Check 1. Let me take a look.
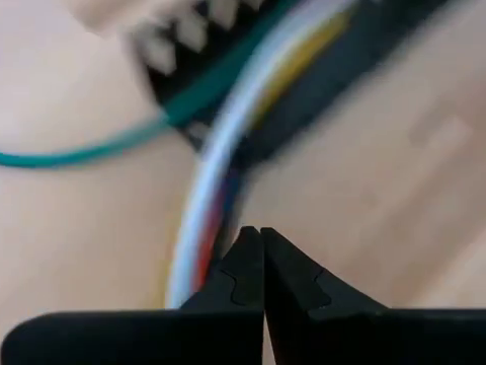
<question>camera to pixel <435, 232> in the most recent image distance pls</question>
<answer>14.6 cm</answer>
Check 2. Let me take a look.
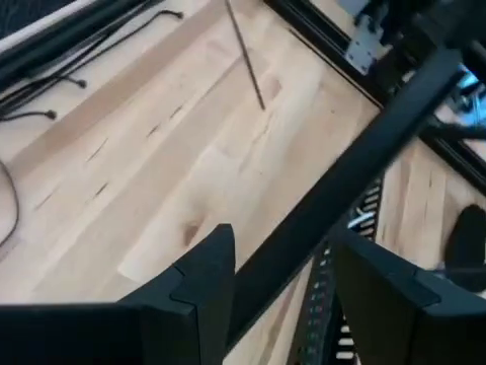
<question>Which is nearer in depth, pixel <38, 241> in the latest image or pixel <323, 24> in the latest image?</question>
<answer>Pixel <38, 241> in the latest image</answer>
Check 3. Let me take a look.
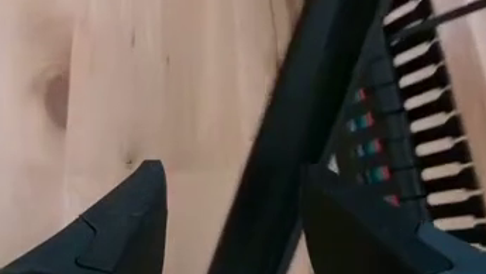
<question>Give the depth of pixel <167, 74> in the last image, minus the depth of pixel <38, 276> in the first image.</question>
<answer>10.3 cm</answer>
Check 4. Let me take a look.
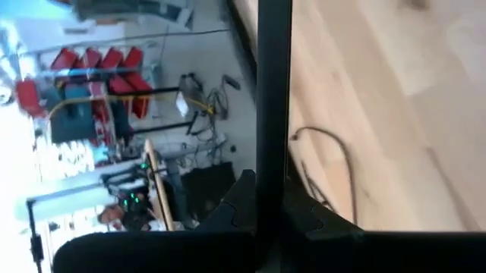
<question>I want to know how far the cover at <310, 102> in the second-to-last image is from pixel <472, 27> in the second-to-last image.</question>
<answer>31.6 cm</answer>
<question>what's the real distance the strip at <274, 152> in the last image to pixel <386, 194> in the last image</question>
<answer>22.7 cm</answer>
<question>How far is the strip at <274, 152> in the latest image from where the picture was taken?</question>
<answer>7.8 cm</answer>
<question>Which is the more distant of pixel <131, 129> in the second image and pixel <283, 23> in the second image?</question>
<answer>Pixel <283, 23> in the second image</answer>
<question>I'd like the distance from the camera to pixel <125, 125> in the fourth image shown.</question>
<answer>242.1 cm</answer>
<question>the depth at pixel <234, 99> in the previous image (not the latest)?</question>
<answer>23.7 cm</answer>
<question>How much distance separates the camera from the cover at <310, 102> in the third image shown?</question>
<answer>11.1 cm</answer>
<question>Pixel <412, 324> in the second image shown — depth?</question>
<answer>6.0 cm</answer>
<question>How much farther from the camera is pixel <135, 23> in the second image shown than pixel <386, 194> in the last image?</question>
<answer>17.1 cm</answer>
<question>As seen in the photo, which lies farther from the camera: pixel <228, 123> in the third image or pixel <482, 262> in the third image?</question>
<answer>Pixel <228, 123> in the third image</answer>
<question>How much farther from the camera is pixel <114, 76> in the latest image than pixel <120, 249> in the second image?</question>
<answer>273.6 cm</answer>
